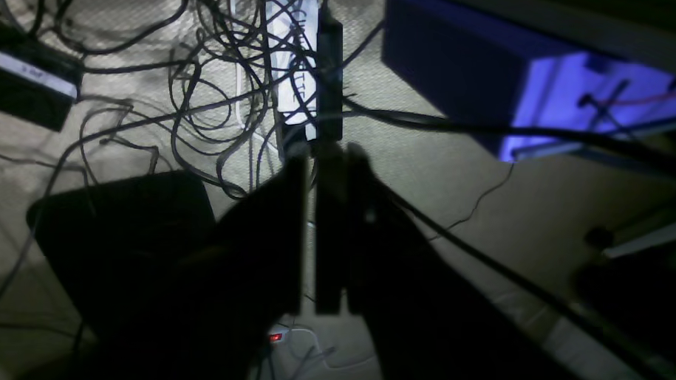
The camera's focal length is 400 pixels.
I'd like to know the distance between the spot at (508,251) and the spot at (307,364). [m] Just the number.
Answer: 0.713
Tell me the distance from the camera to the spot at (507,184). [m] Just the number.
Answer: 1.100
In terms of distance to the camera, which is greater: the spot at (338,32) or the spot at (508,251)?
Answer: spot at (508,251)
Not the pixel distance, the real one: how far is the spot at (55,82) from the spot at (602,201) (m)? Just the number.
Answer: 1.442
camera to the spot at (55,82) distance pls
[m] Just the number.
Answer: 0.538
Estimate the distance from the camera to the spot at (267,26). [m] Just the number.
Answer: 0.590
